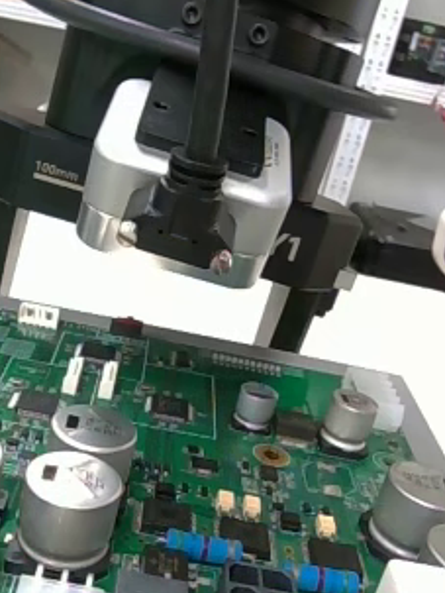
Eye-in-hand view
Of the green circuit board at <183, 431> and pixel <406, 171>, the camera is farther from pixel <406, 171>.
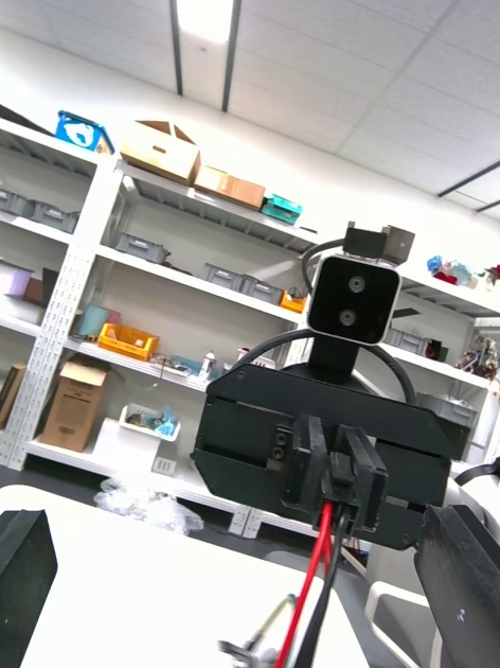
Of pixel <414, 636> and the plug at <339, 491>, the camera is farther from pixel <414, 636>.
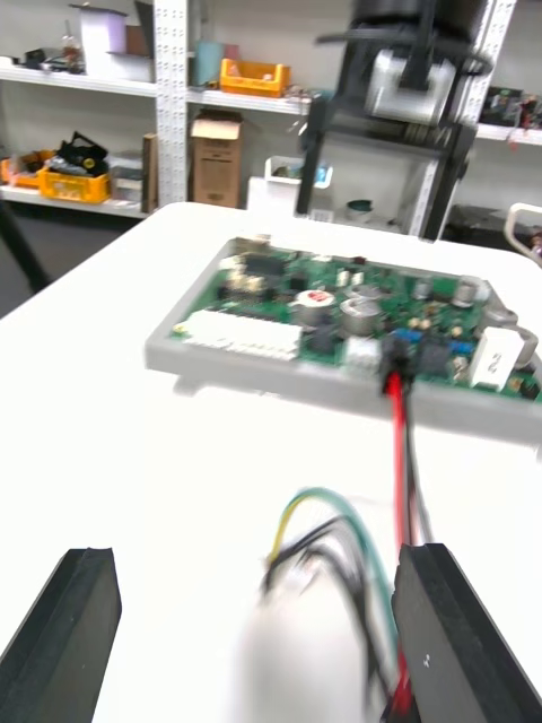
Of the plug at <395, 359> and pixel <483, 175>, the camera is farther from pixel <483, 175>.
